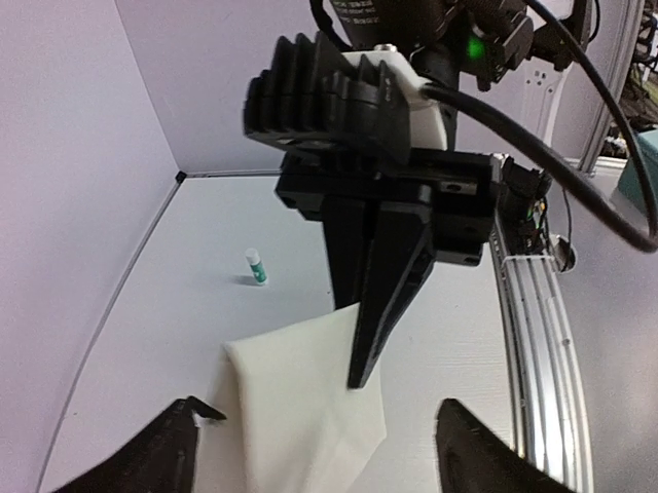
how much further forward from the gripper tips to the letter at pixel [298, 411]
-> 0.014 metres
